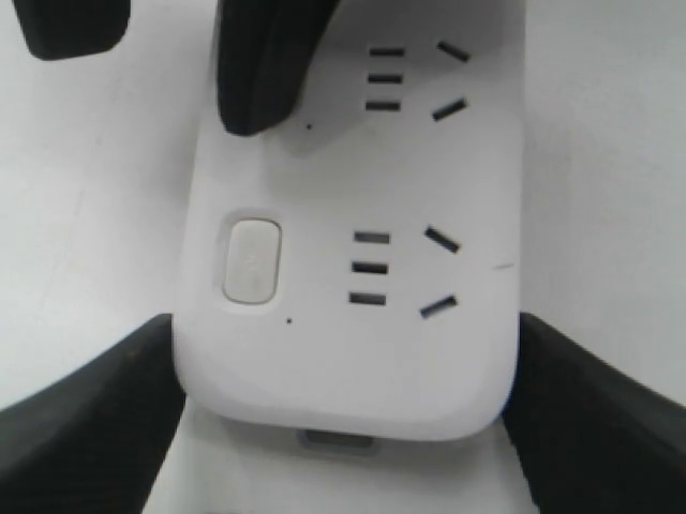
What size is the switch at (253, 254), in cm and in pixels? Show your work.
Physical span ≈ 1.8 cm
Edges: (248, 304), (257, 219)
Apparent span = √((257 - 248)² + (304 - 219)²) = 85 px
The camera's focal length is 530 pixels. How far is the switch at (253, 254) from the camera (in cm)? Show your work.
Depth = focal length · physical span / apparent span = 530 · 1.8 / 85 = 11.2 cm
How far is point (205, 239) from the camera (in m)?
0.111
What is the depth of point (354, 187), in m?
0.110
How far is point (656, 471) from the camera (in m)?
0.072
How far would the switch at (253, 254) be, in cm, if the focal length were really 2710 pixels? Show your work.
Depth = focal length · physical span / apparent span = 2710 · 1.8 / 85 = 57.4 cm
